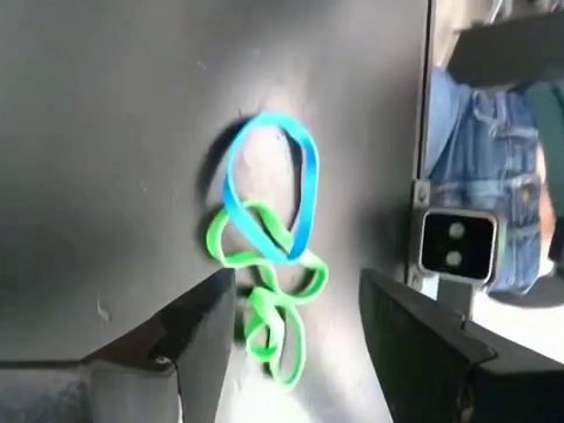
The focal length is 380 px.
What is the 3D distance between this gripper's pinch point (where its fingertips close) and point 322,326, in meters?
0.102

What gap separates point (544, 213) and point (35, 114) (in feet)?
1.978

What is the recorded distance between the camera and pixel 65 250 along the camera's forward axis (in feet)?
0.354

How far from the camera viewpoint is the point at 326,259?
199 millimetres

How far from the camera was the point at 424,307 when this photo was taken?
78 millimetres

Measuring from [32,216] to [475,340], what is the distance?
10.9 centimetres

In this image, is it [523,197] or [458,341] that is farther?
[523,197]

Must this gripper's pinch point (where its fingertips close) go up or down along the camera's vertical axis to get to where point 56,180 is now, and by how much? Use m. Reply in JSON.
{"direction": "up", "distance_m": 0.029}

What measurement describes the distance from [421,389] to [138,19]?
4.93 inches

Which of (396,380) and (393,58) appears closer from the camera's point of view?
(396,380)

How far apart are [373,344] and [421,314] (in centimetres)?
1.6

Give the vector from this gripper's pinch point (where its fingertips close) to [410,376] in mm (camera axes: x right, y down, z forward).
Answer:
(18, 10, -40)

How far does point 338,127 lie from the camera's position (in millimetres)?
196

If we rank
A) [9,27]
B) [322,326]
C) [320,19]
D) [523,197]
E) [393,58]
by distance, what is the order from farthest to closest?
[523,197] > [393,58] > [322,326] > [320,19] > [9,27]

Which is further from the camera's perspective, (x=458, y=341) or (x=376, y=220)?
(x=376, y=220)

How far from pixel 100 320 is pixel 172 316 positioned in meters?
0.061

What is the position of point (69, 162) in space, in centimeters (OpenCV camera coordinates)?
(-6.1, -1.4, 10.7)

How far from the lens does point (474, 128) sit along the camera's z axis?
1.876 feet

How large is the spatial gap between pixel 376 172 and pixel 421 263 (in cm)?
7.2

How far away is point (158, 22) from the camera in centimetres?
12.2

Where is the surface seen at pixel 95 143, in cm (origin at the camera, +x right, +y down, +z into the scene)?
(-5.6, -2.0, 11.1)

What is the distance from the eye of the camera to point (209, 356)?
0.060 m

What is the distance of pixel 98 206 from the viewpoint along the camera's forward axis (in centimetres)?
11.3

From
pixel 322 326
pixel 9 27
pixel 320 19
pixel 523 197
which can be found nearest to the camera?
pixel 9 27

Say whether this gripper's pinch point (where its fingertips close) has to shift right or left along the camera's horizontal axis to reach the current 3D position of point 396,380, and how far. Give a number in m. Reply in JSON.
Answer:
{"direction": "right", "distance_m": 0.017}

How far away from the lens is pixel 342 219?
0.206 meters

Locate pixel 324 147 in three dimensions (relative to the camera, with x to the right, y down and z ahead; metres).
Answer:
(0.021, -0.032, 0.189)
